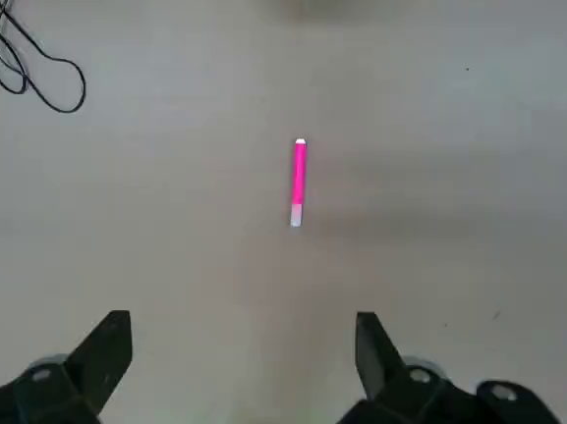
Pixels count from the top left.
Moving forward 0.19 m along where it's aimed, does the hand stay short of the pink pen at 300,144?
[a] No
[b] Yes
b
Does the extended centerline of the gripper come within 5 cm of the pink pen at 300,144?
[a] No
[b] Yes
a
